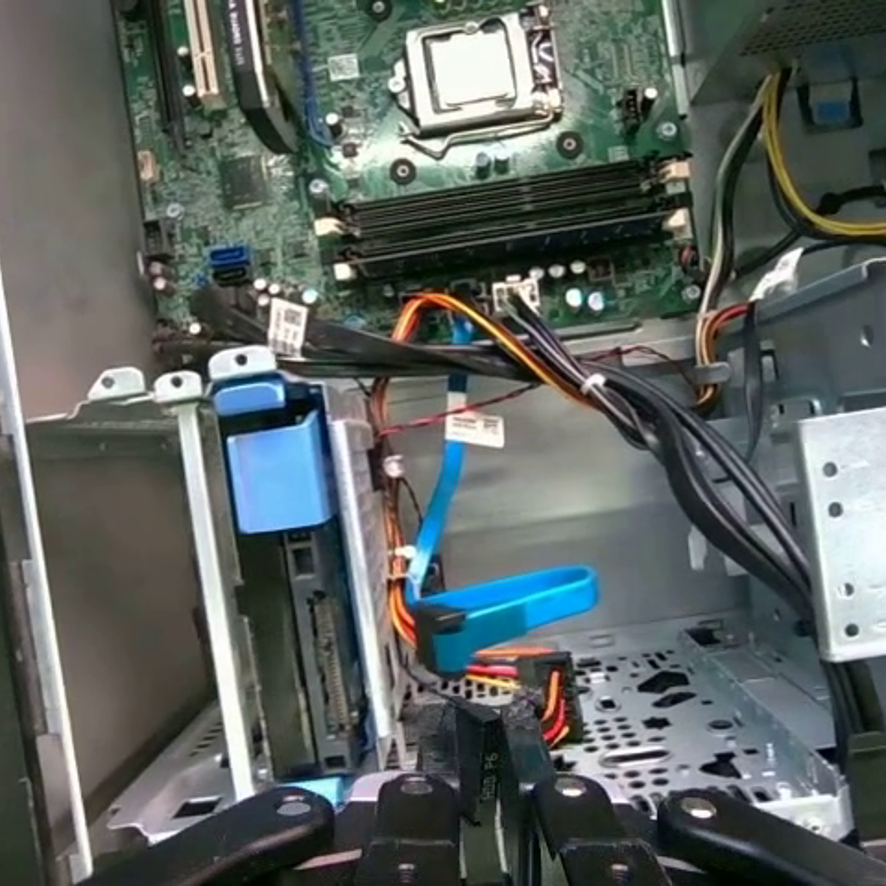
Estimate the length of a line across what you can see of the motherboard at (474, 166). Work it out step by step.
Physical span ~ 24.0 cm
Endpoints: (137, 166), (687, 166)
Span in pixels = 687 - 137 = 550 px
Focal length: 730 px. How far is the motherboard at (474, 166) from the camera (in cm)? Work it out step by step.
Depth = focal length * physical span / span in pixels = 730 * 24.0 / 550 = 31.9 cm
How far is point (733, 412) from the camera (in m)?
0.294
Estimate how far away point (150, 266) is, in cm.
32.1
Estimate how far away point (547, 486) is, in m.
0.343
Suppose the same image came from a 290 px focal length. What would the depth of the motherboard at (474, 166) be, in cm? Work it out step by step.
Depth = focal length * physical span / span in pixels = 290 * 24.0 / 550 = 12.7 cm
